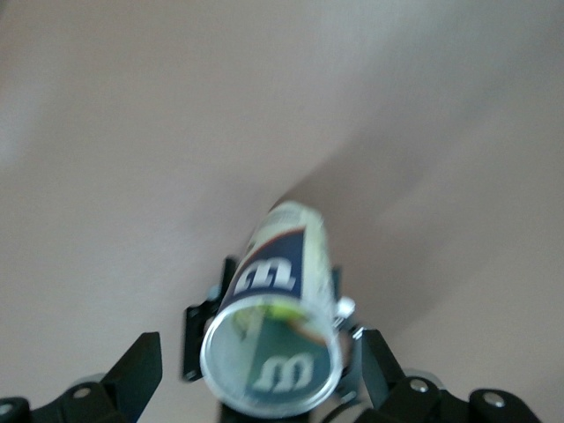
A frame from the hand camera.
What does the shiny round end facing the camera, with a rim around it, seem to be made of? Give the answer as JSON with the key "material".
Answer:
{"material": "metal"}
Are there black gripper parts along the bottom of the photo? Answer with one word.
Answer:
Yes
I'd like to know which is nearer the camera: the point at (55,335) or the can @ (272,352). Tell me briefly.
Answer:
That's the can @ (272,352).
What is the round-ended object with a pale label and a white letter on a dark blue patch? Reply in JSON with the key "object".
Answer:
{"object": "can"}
